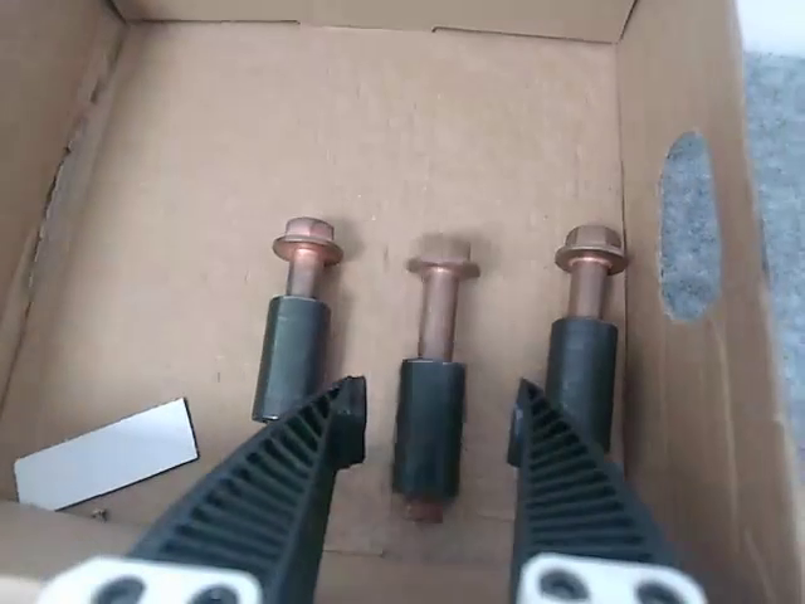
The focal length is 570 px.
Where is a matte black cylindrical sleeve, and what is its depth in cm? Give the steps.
Location: (582, 355)
Endpoints: (546, 380), (612, 385)
Span in the image = √((612 − 546)² + (385 − 380)²) = 66 px
Actual span ≈ 1.7 cm
Depth = focal length × actual span / span in the image = 570 × 1.7 / 66 = 14.7 cm
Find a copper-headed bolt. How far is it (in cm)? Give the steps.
Location: (591, 254)
Endpoints: (583, 225), (602, 310)
Span in the image = √((602 − 583)² + (310 − 225)²) = 87 px
Actual span ≈ 2.5 cm
Depth = focal length × actual span / span in the image = 570 × 2.5 / 87 = 16.4 cm
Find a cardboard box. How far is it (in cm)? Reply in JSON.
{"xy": [166, 141], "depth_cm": 18.9}
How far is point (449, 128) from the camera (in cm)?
19.1
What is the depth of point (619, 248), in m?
0.162
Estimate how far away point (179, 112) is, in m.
0.193
